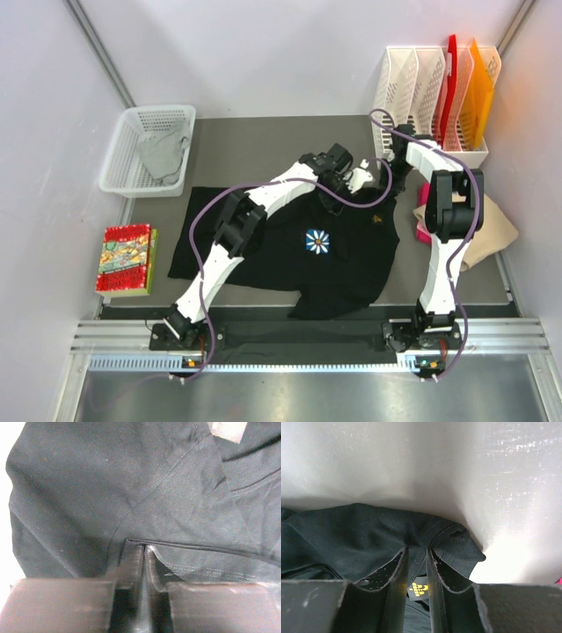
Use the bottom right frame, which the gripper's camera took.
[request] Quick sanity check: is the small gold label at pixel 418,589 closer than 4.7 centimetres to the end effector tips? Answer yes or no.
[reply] No.
